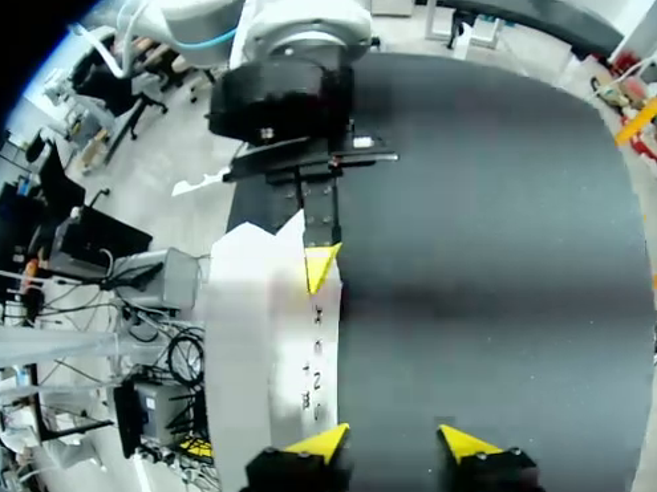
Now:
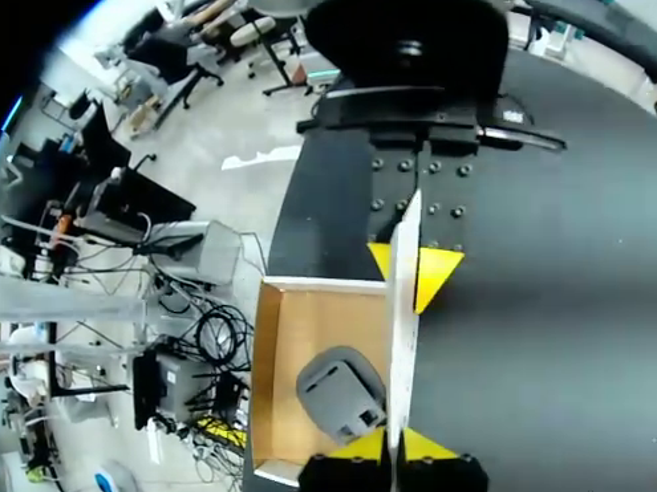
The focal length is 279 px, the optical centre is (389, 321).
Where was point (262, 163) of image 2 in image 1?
[209, 185]
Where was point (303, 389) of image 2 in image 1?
moved
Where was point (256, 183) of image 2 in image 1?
[206, 206]
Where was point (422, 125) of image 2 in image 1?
[294, 167]
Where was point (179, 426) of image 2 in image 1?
[165, 452]
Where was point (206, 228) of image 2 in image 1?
[165, 257]
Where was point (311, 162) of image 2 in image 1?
[245, 190]
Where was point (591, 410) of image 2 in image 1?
[510, 364]
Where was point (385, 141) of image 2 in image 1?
[274, 181]
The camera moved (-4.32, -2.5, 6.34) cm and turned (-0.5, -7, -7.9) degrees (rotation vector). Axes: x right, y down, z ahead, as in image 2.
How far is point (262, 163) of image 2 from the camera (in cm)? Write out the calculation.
In image 1: (209, 185)
Lens distortion: too large to triangulate
Depth ≈ 115.3 cm
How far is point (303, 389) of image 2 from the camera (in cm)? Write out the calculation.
In image 1: it moved, so can't triangulate
Depth ≈ 25.9 cm
